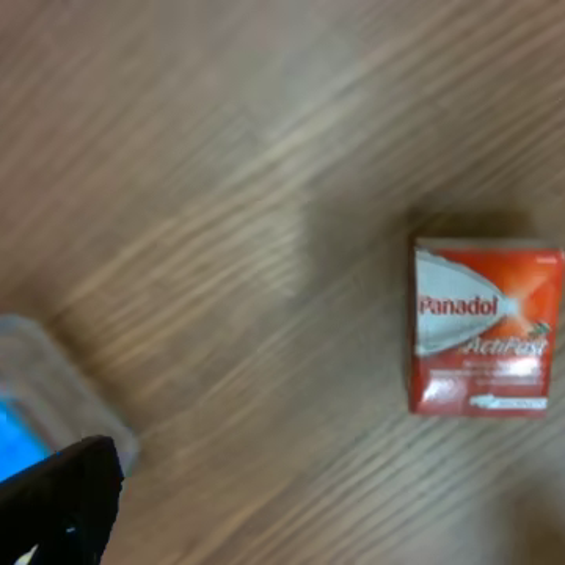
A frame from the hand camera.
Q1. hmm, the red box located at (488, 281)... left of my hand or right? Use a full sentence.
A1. To center on the red box located at (488, 281), the arm must translate right.

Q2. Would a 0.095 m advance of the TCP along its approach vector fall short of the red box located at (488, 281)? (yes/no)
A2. yes

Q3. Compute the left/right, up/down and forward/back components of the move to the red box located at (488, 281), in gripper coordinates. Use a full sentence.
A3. The fingertips will meet the red box located at (488, 281) after a gripper-frame move of 0.064 m right, 0.031 m down and 0.151 m forward.

